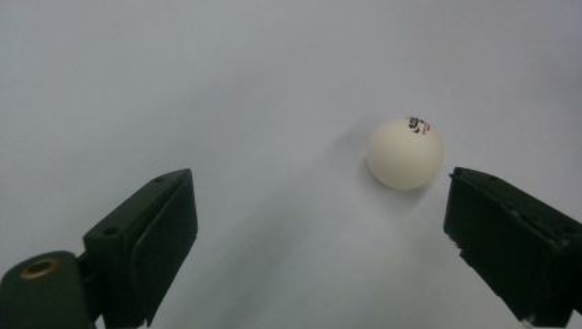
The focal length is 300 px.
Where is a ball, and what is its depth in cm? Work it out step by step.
Position in the image: (404, 152)
Opposite edges: (367, 153), (442, 153)
Size in the image = 442 - 367 = 75 px
Real size ≈ 3.7 cm
Distance from the camera = focal length * real size / size in the image = 300 * 3.7 / 75 = 14.8 cm
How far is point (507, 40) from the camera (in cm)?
26.7
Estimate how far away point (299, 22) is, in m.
0.240
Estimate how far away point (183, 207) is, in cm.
8.1
